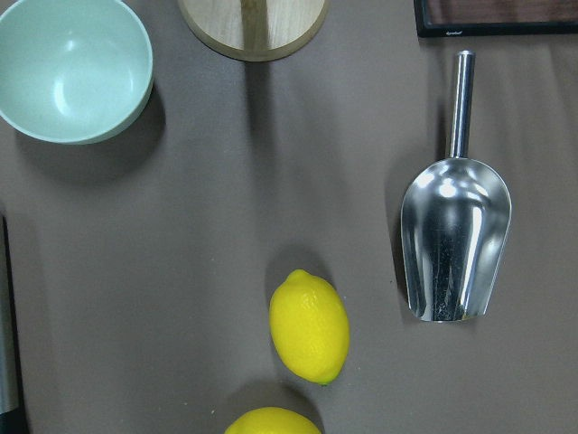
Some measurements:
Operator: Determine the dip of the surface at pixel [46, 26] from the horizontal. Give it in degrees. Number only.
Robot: 60
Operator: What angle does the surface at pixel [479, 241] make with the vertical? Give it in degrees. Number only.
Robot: 78
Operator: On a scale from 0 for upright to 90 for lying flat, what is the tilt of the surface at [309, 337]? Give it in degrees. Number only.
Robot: 77
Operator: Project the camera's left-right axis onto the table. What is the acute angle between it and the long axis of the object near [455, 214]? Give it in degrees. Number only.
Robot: 88
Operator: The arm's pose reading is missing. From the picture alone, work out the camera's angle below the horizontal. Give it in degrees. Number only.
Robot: 82
